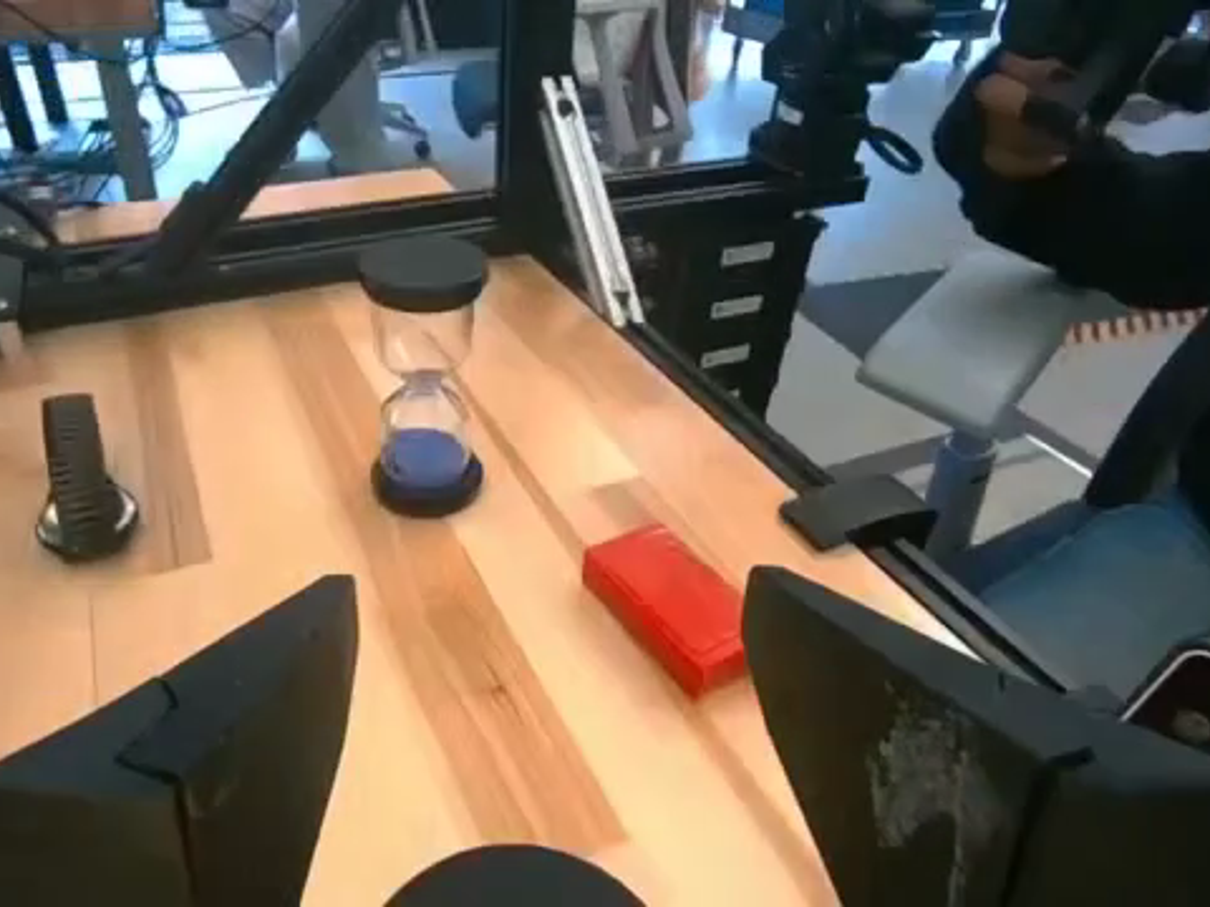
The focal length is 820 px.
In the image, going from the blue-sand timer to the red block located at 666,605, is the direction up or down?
Down.
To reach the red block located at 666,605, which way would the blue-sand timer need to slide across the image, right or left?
Right.
